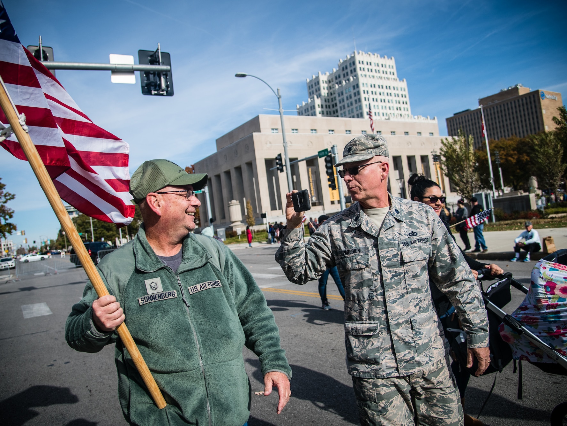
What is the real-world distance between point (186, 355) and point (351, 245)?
1.24 meters

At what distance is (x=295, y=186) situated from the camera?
60.2 m

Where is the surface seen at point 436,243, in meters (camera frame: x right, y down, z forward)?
(1.03, 0.20, 2.55)

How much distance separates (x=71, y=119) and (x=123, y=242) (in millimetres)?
62026

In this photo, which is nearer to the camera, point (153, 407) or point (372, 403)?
point (153, 407)

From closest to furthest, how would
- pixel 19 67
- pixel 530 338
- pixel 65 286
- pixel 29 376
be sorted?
pixel 19 67 → pixel 530 338 → pixel 29 376 → pixel 65 286

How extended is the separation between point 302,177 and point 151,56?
51781mm

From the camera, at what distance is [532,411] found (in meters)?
3.28

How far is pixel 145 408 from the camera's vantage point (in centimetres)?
188

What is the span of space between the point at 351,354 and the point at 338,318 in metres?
4.63

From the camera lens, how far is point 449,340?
2.98 m

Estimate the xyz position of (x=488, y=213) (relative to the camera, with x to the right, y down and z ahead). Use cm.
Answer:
(219, 1, 405)

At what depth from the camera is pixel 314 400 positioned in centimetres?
390

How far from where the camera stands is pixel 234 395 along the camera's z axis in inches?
75.8

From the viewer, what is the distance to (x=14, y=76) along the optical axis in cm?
219

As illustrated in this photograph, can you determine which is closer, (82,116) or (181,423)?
(181,423)

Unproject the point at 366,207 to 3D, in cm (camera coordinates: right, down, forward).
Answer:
(59, -4, 268)

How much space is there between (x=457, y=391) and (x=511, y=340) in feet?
2.67

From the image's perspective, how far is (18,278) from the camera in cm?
2678

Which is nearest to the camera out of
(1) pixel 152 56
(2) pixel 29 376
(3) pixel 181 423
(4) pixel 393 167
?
(3) pixel 181 423

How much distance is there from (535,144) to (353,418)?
164 ft

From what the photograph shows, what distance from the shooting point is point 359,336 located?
237 cm

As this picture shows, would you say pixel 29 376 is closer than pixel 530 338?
No
